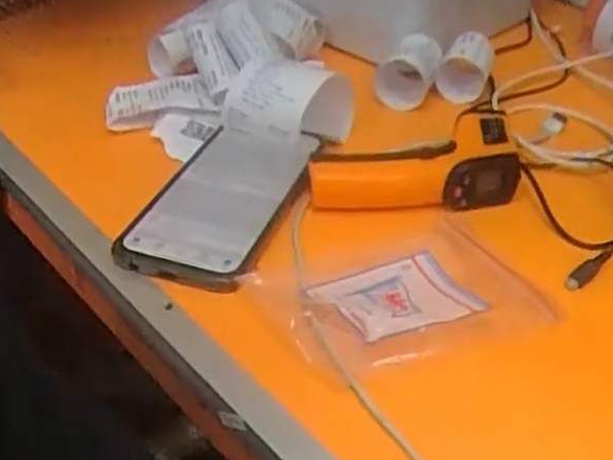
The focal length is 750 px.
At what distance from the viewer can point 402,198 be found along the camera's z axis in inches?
19.36

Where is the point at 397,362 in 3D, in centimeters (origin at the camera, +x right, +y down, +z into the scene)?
(4.6, 6.7, 37.9)

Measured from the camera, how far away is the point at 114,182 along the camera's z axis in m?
0.61

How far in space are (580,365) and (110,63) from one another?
457 millimetres

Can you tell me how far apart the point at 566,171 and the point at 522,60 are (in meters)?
0.23

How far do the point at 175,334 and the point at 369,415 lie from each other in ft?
0.38

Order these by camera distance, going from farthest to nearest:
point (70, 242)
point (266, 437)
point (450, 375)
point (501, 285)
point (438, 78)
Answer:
point (438, 78)
point (70, 242)
point (501, 285)
point (450, 375)
point (266, 437)

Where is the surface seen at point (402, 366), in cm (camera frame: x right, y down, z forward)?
(4.9, 6.9, 37.9)

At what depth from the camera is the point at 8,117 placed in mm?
692

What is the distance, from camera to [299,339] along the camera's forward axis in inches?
15.41

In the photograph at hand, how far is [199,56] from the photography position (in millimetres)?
634

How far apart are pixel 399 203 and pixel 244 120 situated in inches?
5.25

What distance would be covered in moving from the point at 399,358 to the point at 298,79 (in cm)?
25.2

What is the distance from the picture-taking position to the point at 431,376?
382 millimetres

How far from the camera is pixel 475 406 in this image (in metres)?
0.39

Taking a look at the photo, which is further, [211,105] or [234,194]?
[211,105]

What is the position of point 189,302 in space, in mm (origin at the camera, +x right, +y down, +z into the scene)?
(-66, 41, 432)

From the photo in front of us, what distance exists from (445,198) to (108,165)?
282 millimetres

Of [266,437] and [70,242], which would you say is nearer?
[266,437]

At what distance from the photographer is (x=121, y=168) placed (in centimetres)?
60.7

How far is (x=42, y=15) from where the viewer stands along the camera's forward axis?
2.239ft

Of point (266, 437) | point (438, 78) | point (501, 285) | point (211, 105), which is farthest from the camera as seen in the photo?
point (438, 78)

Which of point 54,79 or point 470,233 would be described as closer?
point 470,233
